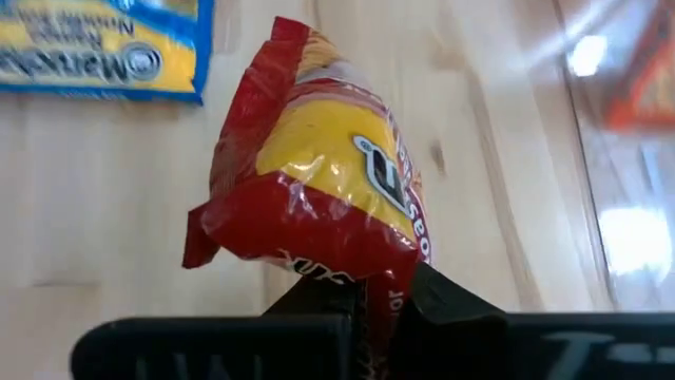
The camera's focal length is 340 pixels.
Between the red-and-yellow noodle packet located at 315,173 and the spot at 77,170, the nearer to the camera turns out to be the red-and-yellow noodle packet located at 315,173.
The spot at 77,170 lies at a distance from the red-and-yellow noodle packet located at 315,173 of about 8.1 inches.
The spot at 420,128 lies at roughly 9.7 inches from the camera.
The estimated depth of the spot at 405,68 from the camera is 10.0 inches.
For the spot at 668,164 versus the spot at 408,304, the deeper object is the spot at 668,164.
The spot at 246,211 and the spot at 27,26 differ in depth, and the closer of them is the spot at 246,211.
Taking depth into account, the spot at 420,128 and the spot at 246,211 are 8.1 inches apart.
